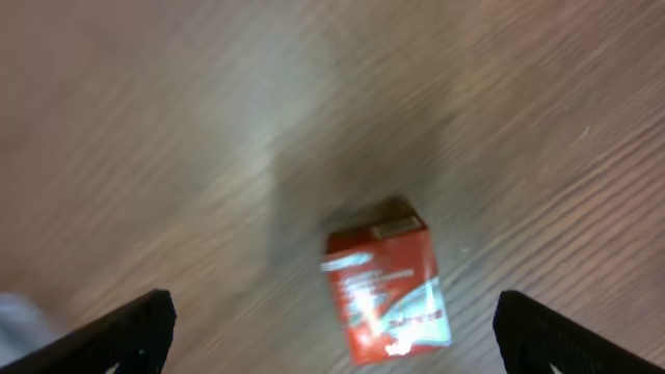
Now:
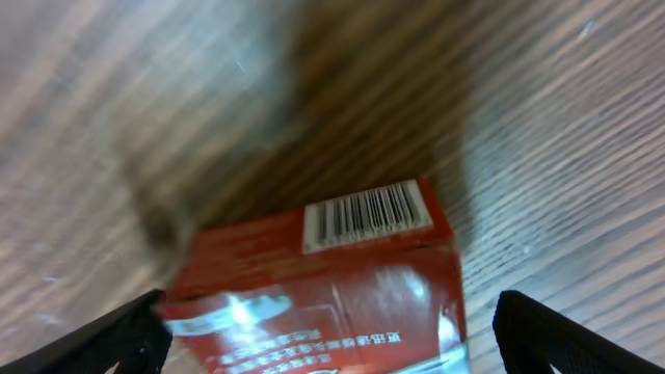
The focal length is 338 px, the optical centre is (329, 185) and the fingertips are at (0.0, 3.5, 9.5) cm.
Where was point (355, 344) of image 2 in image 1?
[396, 276]
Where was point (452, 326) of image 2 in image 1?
[431, 267]
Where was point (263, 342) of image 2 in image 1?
[360, 275]
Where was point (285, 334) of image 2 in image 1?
[369, 271]
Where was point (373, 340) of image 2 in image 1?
[403, 274]
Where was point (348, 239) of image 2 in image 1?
[390, 232]
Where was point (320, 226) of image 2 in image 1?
[378, 231]
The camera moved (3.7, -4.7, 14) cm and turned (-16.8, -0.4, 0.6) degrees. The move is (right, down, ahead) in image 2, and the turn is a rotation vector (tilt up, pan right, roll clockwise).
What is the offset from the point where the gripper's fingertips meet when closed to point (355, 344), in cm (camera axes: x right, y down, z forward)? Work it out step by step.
Match in image 1: (396, 276)
Lens distortion: small
Corrected for the turn = (396, 276) rotated by (16.8, 0.4, -0.6) degrees = (397, 174)
Parallax in y = 174 − 344 = -170 px
Pixels from centre = 174 − 185 = -11 px
Depth = (focal length × move down − pixels from centre × move ahead) / parallax = (338 × (-4.7) − (-11) × 14) / (-170) = (-1588.6 − (-154)) / (-170) = -1434.6 / (-170) = 8.4 cm
Right of the camera = (x − centre x) × depth / focal length = (355 − 329) × 8.4 / 338 = 0.6 cm
Down from the camera = (y − centre y) × depth / focal length = (344 − 185) × 8.4 / 338 = 4.0 cm
Offset = (right, down, depth) − fingertips = (0.6, 4.0, 8.4) − (0.0, 3.5, 9.5) = (0.6, 0.5, -1.1) cm
Would the fingertips close on that exact spot? yes
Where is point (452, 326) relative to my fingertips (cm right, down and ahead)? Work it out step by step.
Match in image 1: (431, 267)
Lens distortion: small
Corrected for the turn = (431, 267) rotated by (16.8, 0.4, -0.6) degrees = (431, 165)
Parallax in y = 165 − 326 = -161 px
Pixels from centre = 165 − 185 = -20 px
Depth = (focal length × move down − pixels from centre × move ahead) / parallax = (338 × (-4.7) − (-20) × 14) / (-161) = (-1588.6 − (-280)) / (-161) = -1308.6 / (-161) = 8.1 cm
Right of the camera = (x − centre x) × depth / focal length = (452 − 329) × 8.1 / 338 = 2.9 cm
Down from the camera = (y − centre y) × depth / focal length = (326 − 185) × 8.1 / 338 = 3.4 cm
Offset = (right, down, depth) − fingertips = (2.9, 3.4, 8.1) − (0.0, 3.5, 9.5) = (2.9, -0.1, -1.4) cm
Would the fingertips close on that exact spot? maybe
